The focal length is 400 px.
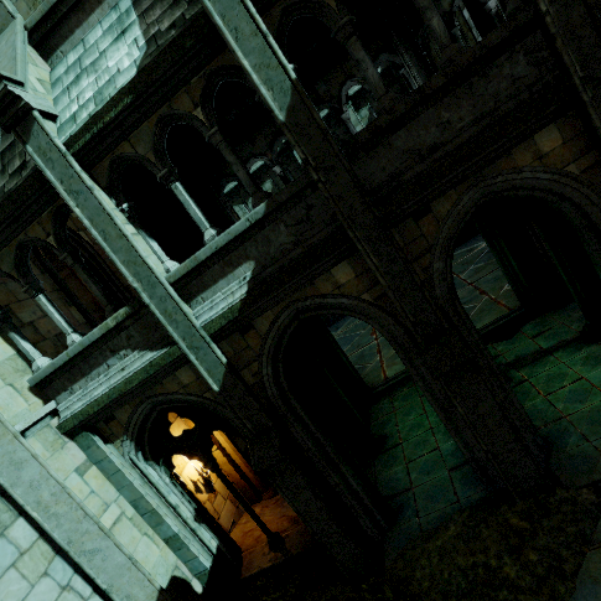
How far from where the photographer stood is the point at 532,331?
10368 millimetres

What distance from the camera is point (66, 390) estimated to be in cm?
709

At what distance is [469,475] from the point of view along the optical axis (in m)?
7.36

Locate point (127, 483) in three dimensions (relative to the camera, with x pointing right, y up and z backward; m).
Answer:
(-3.26, -3.48, -7.27)

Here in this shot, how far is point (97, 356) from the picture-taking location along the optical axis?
685cm

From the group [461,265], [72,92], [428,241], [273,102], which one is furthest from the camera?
[461,265]

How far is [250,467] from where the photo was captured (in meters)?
10.5

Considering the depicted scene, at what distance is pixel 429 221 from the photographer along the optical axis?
18.9ft

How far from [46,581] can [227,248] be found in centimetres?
571

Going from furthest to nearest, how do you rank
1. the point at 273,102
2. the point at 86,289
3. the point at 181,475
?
1. the point at 86,289
2. the point at 181,475
3. the point at 273,102

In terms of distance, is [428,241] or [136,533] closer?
[428,241]

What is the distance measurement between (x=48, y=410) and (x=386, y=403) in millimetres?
8514

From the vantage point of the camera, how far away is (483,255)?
17683mm

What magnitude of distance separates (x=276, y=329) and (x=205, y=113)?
333cm

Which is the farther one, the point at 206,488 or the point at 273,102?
the point at 206,488

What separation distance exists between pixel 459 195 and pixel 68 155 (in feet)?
18.3

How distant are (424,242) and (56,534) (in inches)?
280

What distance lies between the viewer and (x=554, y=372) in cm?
843

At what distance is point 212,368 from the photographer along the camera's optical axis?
21.0 ft

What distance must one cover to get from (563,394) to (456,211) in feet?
15.7

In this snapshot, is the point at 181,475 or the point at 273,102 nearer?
the point at 273,102

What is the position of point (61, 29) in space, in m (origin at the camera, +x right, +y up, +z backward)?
(-3.97, 4.49, -6.95)

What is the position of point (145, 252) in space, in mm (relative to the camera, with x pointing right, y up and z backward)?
(-2410, 730, -6269)
